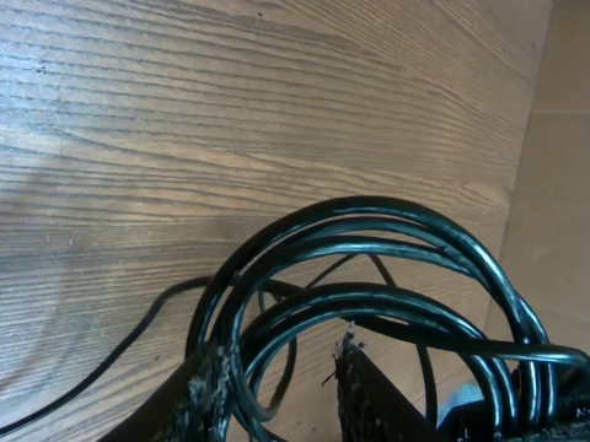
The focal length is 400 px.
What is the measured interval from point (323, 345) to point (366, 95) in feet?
0.923

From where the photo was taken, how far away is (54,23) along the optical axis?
0.214 meters

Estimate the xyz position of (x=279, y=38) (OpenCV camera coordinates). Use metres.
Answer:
(-0.013, -0.149, 0.326)

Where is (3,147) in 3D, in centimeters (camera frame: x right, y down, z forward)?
(-15.6, -3.9, 20.9)

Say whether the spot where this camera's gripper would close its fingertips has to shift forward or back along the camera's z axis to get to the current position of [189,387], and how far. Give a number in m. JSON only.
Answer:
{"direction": "back", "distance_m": 0.025}

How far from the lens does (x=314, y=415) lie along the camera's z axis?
473 mm

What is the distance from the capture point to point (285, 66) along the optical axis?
33.6cm

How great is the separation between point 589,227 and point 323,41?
2.211 ft

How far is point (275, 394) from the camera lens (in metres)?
0.411

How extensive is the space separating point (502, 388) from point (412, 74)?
1.368 ft

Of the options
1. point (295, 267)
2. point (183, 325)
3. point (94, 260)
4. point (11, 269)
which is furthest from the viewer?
point (295, 267)

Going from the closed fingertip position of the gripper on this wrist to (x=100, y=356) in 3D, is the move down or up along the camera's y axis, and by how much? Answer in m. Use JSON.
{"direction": "down", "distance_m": 0.060}

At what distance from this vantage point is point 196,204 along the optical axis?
11.83 inches

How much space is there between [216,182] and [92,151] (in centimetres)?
9.5

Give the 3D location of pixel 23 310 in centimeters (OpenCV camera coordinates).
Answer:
(-16.1, 5.3, 23.1)

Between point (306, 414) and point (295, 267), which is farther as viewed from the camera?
point (306, 414)

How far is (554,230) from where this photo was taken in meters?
0.788

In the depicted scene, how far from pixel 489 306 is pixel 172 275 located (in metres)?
0.779

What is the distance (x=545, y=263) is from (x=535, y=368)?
781mm

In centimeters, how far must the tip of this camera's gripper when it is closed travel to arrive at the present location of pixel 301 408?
39.9

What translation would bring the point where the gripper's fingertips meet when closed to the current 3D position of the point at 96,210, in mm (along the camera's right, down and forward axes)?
(-123, -41, 154)

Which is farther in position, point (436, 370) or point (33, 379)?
point (436, 370)

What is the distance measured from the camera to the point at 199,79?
282mm

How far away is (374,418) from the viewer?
64 mm

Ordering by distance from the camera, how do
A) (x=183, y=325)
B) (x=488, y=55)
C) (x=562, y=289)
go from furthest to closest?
(x=562, y=289) > (x=488, y=55) > (x=183, y=325)

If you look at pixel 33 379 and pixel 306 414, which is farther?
pixel 306 414

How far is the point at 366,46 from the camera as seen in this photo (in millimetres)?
406
